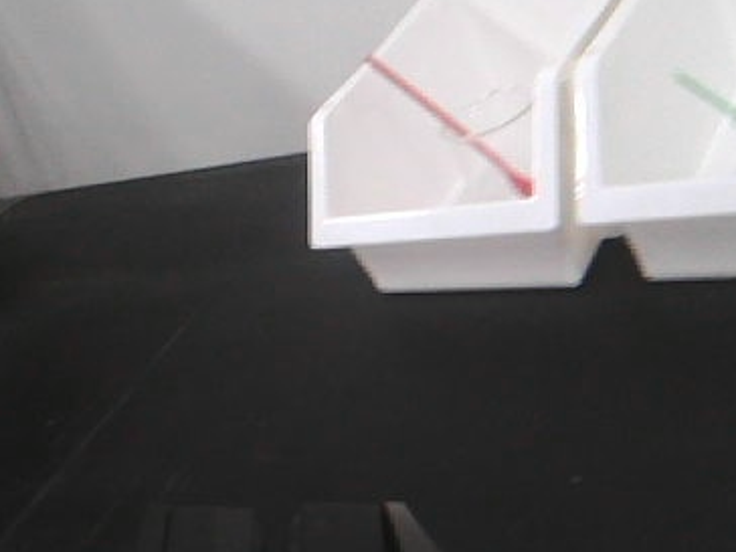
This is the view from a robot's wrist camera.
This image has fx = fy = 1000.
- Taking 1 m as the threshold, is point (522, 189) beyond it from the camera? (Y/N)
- N
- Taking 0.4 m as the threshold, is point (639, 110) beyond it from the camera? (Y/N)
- Y
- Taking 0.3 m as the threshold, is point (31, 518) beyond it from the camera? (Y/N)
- Y
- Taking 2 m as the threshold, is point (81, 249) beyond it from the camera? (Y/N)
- N
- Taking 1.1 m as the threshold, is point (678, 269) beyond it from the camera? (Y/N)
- N
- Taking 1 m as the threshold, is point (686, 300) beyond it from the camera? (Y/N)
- N
